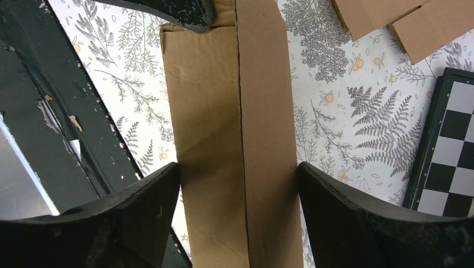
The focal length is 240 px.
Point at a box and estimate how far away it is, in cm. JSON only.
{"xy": [227, 63], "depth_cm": 11.9}
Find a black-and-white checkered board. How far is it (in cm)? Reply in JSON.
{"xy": [446, 198], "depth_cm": 32.2}
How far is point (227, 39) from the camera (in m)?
0.12
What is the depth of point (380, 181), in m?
0.34
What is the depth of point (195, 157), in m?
0.14
